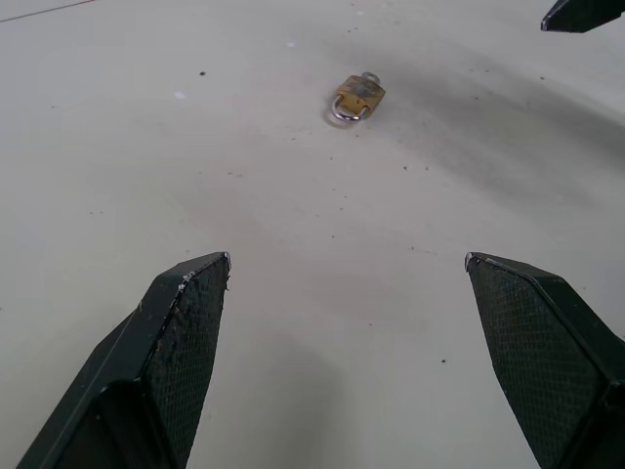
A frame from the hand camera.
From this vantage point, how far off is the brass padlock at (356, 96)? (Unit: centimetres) 21.4
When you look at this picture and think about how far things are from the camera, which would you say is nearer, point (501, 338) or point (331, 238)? point (501, 338)
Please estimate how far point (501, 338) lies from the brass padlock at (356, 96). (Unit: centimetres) 16.5
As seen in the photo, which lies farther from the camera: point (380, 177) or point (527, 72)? point (527, 72)
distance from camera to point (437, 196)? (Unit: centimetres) 19.1
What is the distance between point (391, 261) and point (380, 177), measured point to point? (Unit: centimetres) 5.2
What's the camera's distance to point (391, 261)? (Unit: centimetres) 15.6
